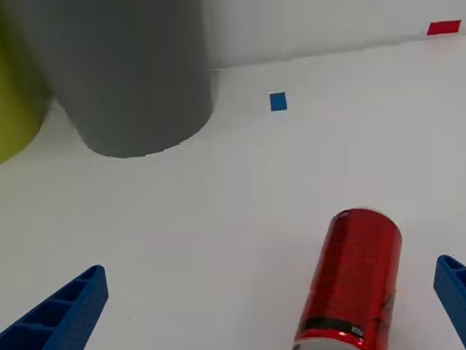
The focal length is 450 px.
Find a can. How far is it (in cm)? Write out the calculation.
Position in the image: (353, 299)
Opposite edges: (310, 289), (392, 308)
Size in pixels = √((392 − 310)² + (308 − 289)²) = 84 px
True size ≈ 5.0 cm
Distance from the camera = focal length × true size ÷ size in pixels = 450 × 5.0 ÷ 84 = 26.8 cm
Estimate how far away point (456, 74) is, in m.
0.53
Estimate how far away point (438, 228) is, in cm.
35.2
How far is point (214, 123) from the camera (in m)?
0.51
